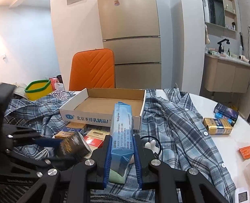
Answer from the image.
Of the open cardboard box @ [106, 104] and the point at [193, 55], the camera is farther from the point at [193, 55].
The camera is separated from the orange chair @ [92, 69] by 762 mm.
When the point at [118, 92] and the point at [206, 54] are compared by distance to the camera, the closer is the point at [118, 92].
